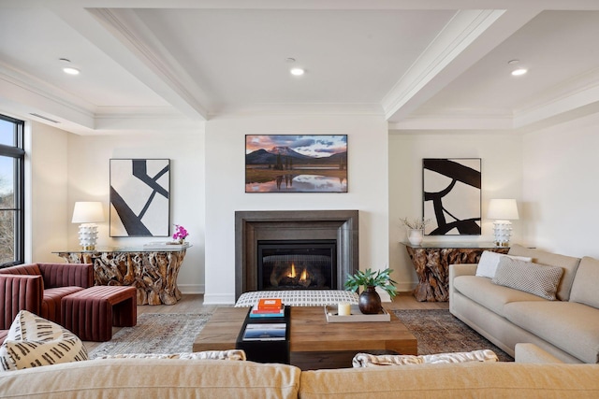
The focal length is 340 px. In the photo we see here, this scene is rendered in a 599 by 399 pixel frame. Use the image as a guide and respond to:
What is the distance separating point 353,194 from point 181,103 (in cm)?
231

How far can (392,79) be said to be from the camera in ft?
11.3

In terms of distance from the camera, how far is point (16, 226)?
4121 mm

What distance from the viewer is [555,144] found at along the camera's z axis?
443cm

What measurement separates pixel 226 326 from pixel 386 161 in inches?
113

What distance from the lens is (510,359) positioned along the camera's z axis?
2.82 metres

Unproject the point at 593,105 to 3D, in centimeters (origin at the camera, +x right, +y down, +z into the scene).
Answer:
(300, -96, 347)

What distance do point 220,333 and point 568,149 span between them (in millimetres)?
4588

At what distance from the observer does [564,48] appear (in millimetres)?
2713

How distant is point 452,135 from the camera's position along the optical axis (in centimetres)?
498

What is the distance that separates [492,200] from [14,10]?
531 centimetres

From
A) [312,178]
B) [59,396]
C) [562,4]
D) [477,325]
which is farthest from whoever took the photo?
[312,178]

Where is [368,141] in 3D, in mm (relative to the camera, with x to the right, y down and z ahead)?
(887, -748, 4387)

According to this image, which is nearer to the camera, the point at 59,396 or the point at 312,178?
the point at 59,396

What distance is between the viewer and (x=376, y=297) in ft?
8.89

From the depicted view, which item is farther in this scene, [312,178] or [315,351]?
[312,178]

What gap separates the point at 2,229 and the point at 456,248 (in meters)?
5.50

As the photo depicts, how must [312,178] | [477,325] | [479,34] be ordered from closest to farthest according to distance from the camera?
[479,34] → [477,325] → [312,178]

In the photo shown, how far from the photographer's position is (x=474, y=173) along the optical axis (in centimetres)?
496

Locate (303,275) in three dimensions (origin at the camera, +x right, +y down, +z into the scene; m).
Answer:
(0.06, 1.02, 4.55)

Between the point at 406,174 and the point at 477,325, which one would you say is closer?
the point at 477,325

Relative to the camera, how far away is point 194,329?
3.52 metres

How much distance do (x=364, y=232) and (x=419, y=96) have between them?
5.89ft
